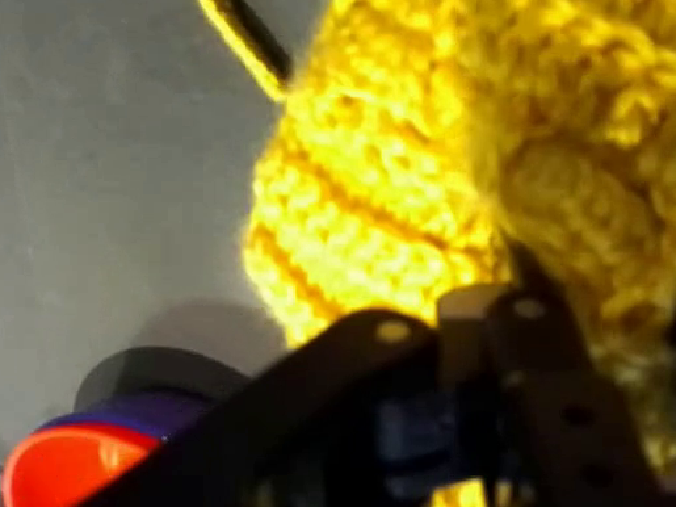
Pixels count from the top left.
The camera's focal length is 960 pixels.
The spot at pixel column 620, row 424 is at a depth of 9.7 cm.
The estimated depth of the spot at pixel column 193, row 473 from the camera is 9.8 cm.
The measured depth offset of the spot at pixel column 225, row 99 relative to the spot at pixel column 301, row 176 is 20.1 cm.
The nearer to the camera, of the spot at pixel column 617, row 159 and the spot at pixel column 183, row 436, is the spot at pixel column 183, row 436.
